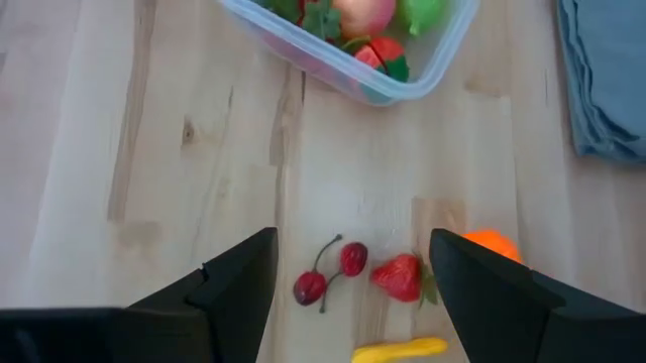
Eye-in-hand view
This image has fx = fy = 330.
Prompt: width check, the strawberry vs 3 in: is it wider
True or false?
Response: false

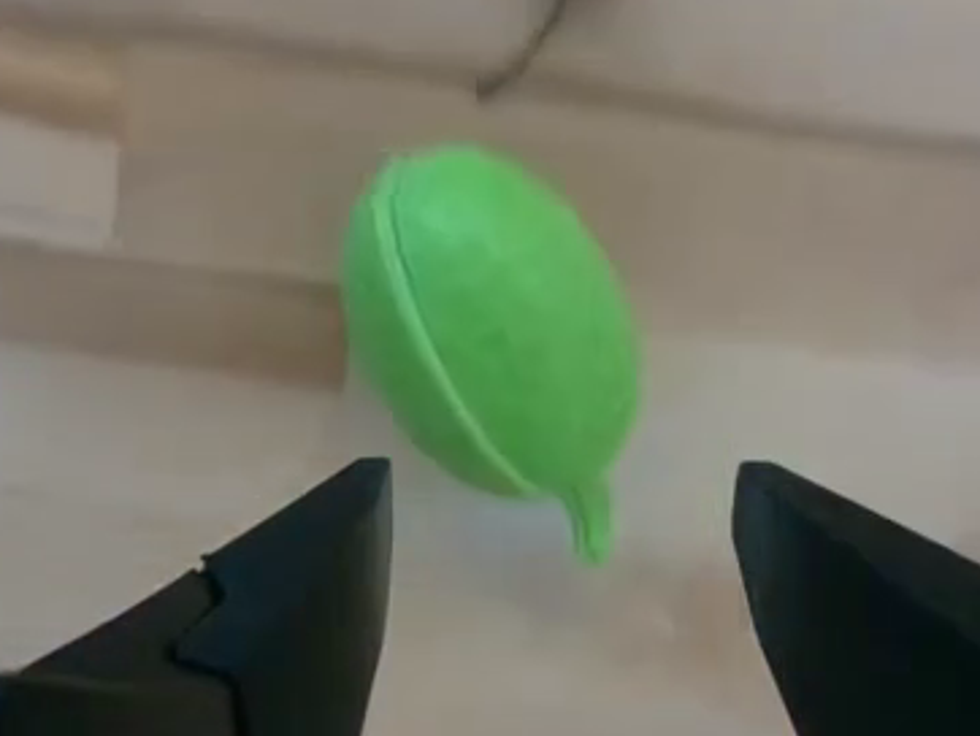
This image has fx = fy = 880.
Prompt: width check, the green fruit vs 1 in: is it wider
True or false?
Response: true

